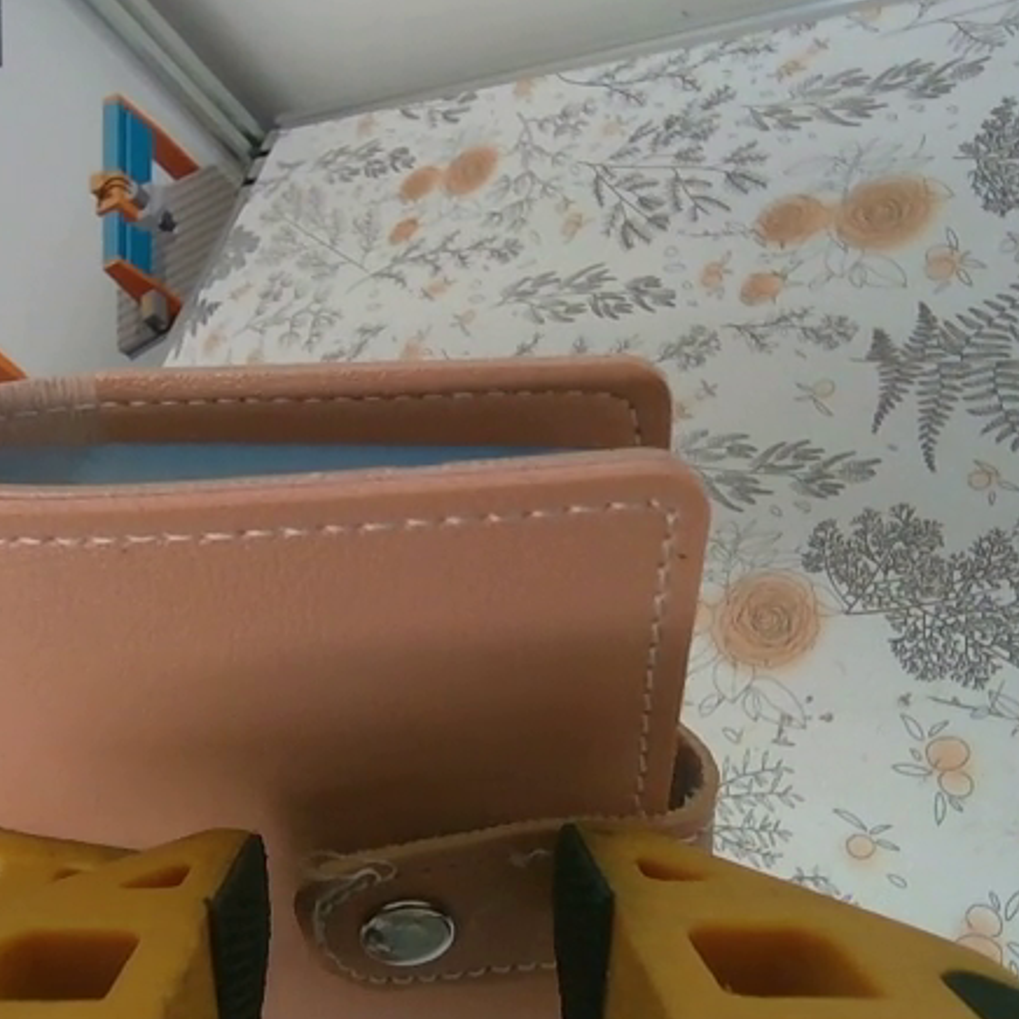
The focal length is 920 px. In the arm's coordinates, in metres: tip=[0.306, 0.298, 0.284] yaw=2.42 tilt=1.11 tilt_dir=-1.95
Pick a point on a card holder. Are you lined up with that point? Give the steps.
Card holder: pixel (370, 634)
Going straight down, the gripper lands at: (412, 873)
Error right in the image ≈ 0.012 m (measured in the arm's xy plane; from this camera angle, the point appears left of the landing spot)
Error up in the image ≈ 0.014 m
Image right, in the arm's axes = (cos(yaw), sin(yaw)) = (cos(2.42), sin(2.42)) = (-0.751, 0.661)
Image up, in the arm's axes = (-sin(yaw), cos(yaw)) = (-0.661, -0.751)
Move = error right × image right + error up × image up = 0.012 × (-0.751, 0.661) + 0.014 × (-0.661, -0.751) = (-0.018, -0.003) m
Goal = tip + move = (0.306, 0.298) + (-0.018, -0.003) = (0.288, 0.295) m
Distance to move = √((-0.018)² + (-0.003)²) = 0.018 m
Lined up (within 0.02 m)? 0.018 < 0.02, so yes
